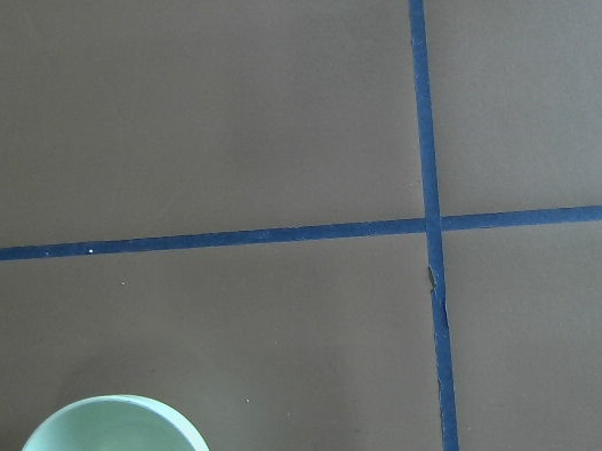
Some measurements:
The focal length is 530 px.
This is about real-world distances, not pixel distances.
Straight-line distance, pixel 14,192 to pixel 201,112: 6.2 in.
The 3D distance between pixel 271,384 and pixel 102,185 comes to 7.6 in.
Relative to the camera, pixel 102,185 sits at a depth of 15.7 in.
A straight line from pixel 139,194 to pixel 556,337 would be 12.2 in long.
Pixel 139,194 appears at a camera distance of 15.5 in.
The photo places pixel 14,192 at a depth of 16.0 in.
The distance from the camera to pixel 556,337 is 14.0 in.
